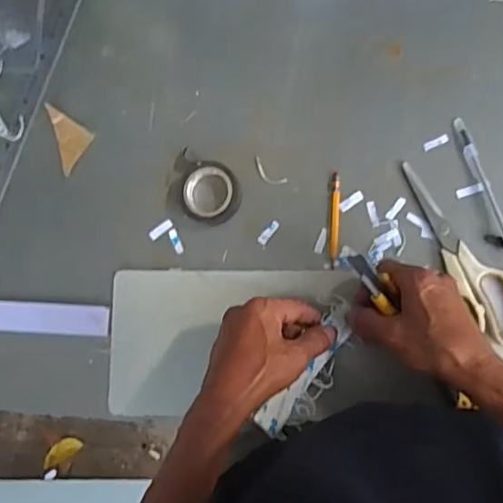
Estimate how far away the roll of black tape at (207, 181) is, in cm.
57.2
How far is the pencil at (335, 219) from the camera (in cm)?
55.4
